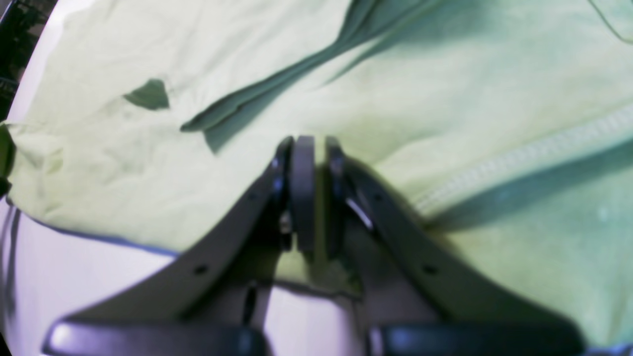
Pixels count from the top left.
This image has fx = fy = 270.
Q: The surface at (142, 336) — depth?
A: 39 mm.
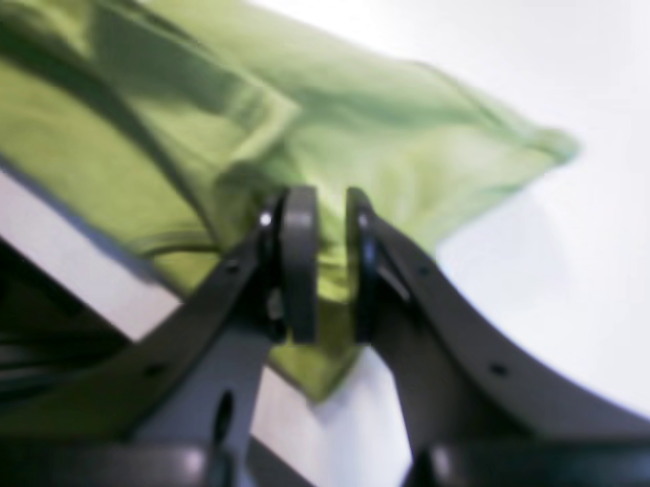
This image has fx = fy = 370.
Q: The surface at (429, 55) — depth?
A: 194 mm.
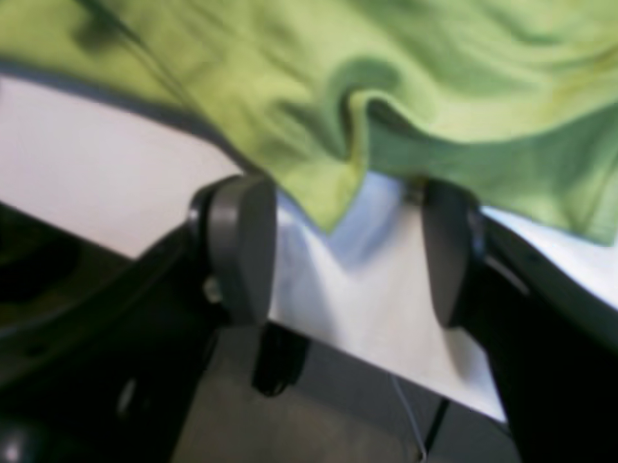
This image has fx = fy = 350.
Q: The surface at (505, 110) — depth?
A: 103 mm.
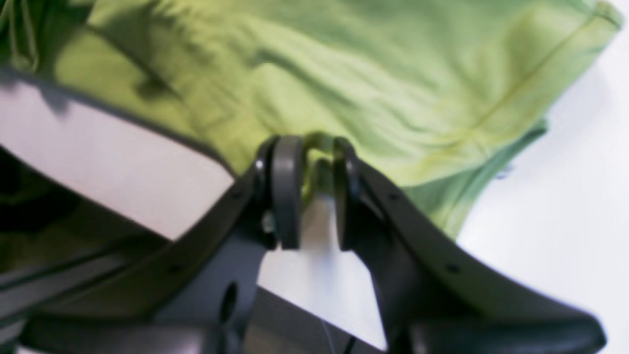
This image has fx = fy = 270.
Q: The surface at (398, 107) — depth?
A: 135 mm.
